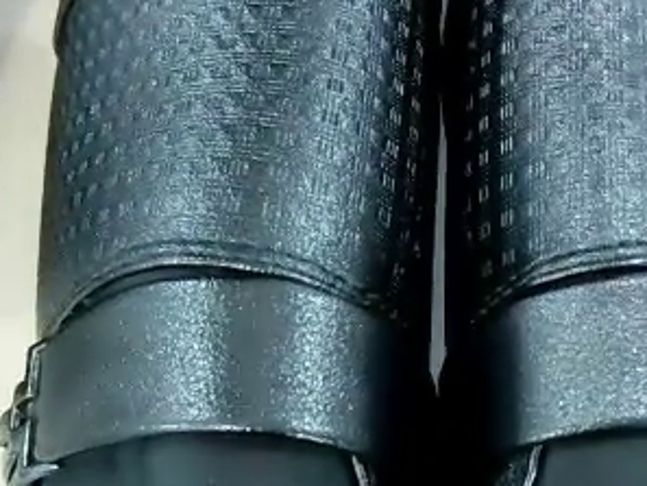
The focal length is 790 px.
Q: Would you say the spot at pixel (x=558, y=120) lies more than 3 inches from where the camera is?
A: yes
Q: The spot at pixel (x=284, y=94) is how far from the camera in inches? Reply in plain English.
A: The camera is 4.9 inches from the spot at pixel (x=284, y=94).
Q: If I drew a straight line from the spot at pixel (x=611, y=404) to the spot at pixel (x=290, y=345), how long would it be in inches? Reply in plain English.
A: Just about 1.8 inches.
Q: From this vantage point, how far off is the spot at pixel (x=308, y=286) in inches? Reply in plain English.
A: Around 4.5 inches.
